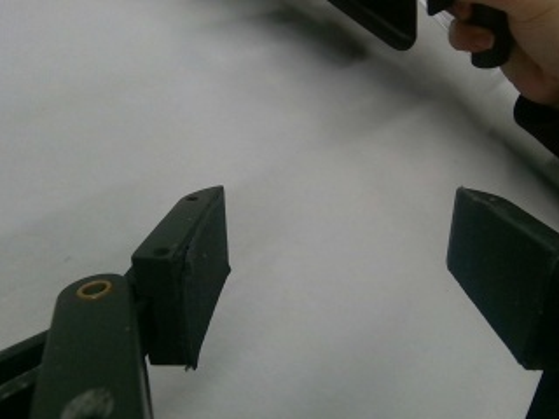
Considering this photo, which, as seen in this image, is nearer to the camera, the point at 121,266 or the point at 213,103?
the point at 121,266

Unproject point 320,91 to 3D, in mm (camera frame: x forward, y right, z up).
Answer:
(231, 25, 72)

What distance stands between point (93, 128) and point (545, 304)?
171 mm

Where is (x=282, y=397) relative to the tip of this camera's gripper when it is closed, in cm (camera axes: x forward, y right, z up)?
(3.6, -1.5, -7.1)

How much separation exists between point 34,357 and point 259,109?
0.538 ft

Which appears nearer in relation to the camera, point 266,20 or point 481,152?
point 266,20

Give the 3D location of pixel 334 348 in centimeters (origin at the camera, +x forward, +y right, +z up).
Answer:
(16.3, 2.4, -6.0)

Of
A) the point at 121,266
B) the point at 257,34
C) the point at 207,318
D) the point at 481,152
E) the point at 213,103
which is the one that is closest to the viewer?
the point at 207,318

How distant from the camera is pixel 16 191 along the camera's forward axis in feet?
0.475

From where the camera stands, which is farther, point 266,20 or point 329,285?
point 266,20

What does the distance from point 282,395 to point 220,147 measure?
0.373 ft

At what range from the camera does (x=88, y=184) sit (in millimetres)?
155

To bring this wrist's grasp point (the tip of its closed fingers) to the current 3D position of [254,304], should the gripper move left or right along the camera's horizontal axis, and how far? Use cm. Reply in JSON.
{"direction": "left", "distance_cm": 2.7}

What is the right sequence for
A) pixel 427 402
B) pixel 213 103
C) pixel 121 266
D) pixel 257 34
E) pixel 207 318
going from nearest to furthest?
pixel 207 318 → pixel 121 266 → pixel 427 402 → pixel 213 103 → pixel 257 34

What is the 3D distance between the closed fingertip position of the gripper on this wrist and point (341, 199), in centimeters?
9.1

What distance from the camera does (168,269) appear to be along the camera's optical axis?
0.071m

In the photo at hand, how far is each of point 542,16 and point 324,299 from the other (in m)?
0.214

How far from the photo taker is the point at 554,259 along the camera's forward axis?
0.222 ft

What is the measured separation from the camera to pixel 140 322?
7.2cm

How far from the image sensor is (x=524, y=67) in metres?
0.255

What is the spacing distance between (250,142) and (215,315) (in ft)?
0.289

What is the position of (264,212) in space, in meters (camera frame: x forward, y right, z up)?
(0.180, -0.007, -0.001)

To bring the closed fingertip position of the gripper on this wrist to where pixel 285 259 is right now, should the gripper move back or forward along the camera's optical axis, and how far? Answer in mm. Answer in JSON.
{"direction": "forward", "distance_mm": 62}

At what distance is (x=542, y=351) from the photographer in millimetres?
72

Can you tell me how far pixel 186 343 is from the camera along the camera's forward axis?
7.6 cm

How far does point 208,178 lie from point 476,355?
0.160 m

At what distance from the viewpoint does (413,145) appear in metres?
0.242
